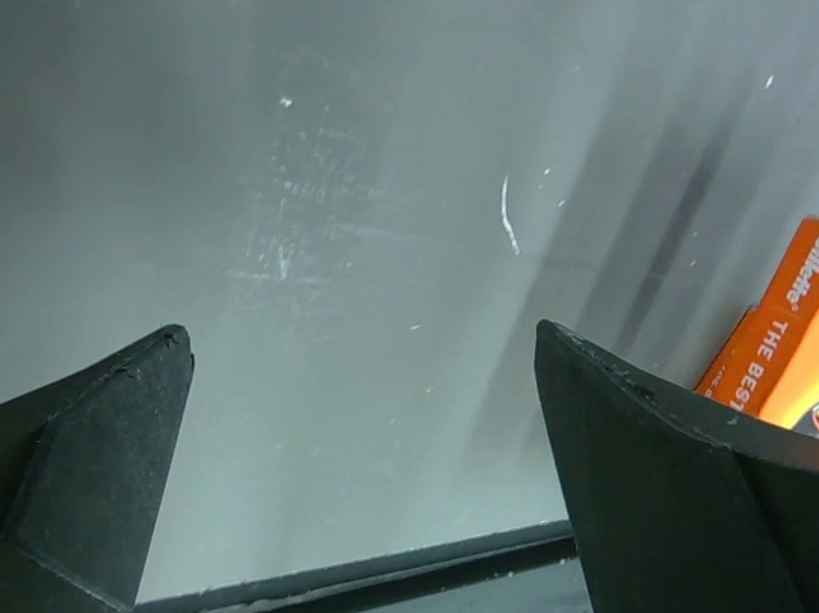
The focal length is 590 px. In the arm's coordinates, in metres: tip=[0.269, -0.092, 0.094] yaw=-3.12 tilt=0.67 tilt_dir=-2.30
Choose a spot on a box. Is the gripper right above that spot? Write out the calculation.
Box: at (769, 373)
Going straight down, the gripper lands at: (257, 240)
Error right in the image ≈ 0.187 m
Error up in the image ≈ -0.065 m
Image right, in the arm's axes = (cos(yaw), sin(yaw)) = (cos(-3.12), sin(-3.12)) = (-1.000, -0.022)
Image up, in the arm's axes = (-sin(yaw), cos(yaw)) = (0.022, -1.000)
Move = error right × image right + error up × image up = 0.187 × (-1.000, -0.022) + (-0.065) × (0.022, -1.000) = (-0.188, 0.061) m
Target = tip + move = (0.269, -0.092) + (-0.188, 0.061) = (0.081, -0.031) m
Length of the move = √((-0.188)² + 0.061²) = 0.198 m
Lined up (within 0.02 m)? 0.198 ≥ 0.02, so no
